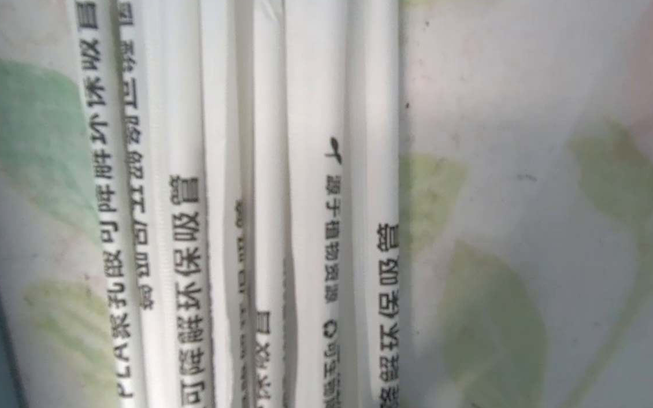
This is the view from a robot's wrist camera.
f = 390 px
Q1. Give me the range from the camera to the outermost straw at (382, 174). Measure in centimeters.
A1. 9.2

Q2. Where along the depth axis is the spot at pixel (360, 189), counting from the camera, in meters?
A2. 0.094

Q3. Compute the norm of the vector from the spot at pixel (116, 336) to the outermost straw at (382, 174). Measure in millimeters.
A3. 80

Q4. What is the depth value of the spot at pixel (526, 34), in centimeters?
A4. 8.3

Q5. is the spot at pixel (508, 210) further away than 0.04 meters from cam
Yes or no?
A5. yes

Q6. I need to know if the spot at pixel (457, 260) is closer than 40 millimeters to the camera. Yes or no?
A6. no

